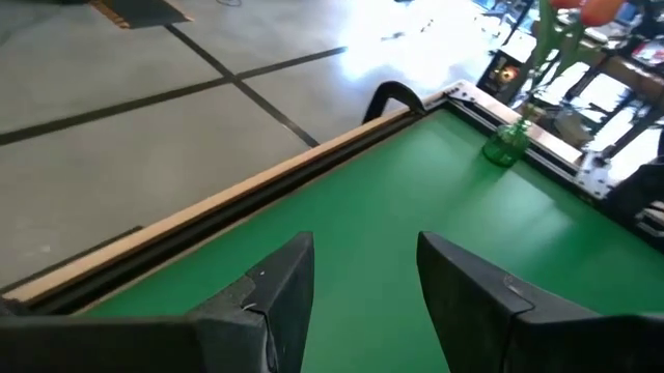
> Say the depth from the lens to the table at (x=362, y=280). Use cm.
About 36.7 centimetres
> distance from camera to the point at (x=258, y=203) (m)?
About 0.388 metres
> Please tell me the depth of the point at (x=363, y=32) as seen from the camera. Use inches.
About 124.5 inches
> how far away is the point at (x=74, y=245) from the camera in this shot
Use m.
About 1.157 metres
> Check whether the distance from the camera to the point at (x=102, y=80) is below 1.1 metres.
No
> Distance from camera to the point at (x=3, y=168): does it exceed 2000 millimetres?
No
